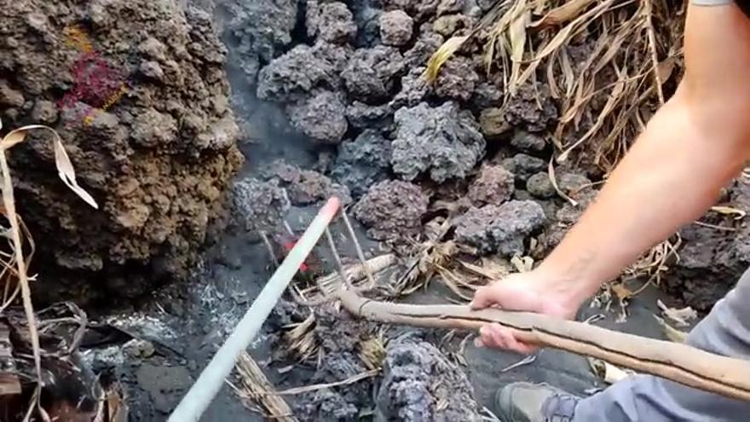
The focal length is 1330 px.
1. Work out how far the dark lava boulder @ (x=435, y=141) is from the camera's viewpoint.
229 centimetres
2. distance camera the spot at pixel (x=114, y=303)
204 centimetres
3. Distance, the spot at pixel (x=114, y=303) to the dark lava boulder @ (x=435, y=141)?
62 centimetres
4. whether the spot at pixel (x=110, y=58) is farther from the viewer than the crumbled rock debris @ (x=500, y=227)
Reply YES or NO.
NO
